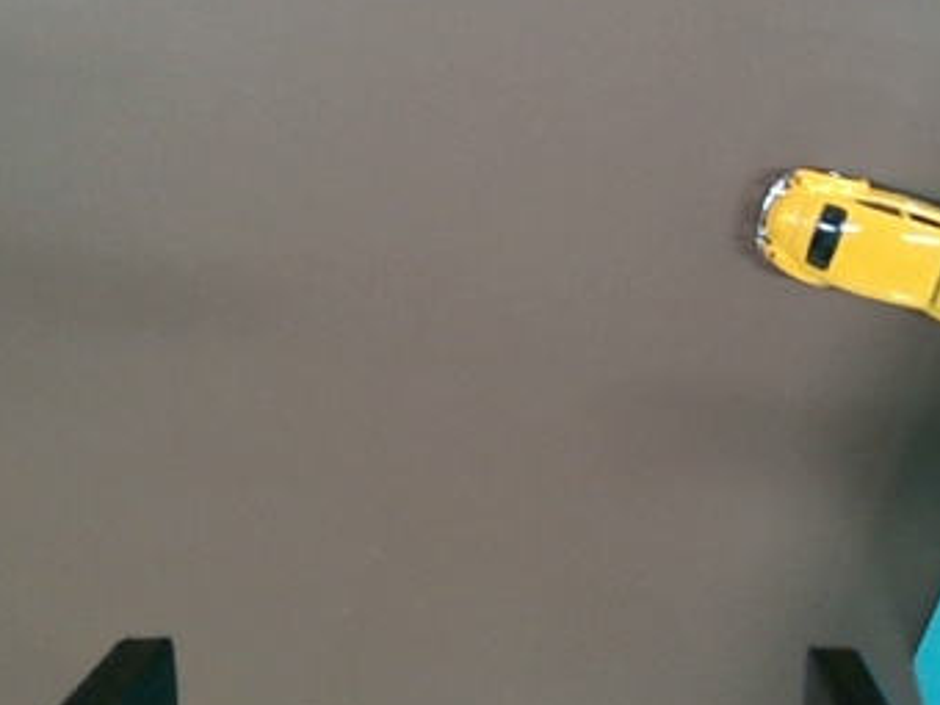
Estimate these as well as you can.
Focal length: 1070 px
* **the yellow beetle car approach depth from the jaw tips:** 0.26 metres
* **left or right from the jaws to the yellow beetle car:** right
* **required vertical gripper shift to the yellow beetle car, wrist frame:** up by 0.05 metres
